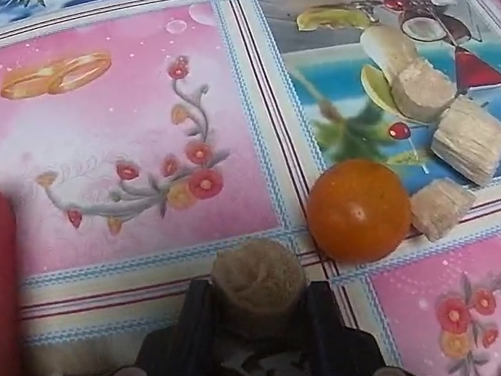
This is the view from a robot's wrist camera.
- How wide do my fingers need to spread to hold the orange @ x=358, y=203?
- roughly 31 mm
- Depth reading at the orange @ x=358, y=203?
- roughly 123 mm
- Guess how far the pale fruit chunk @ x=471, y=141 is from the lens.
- roughly 144 mm
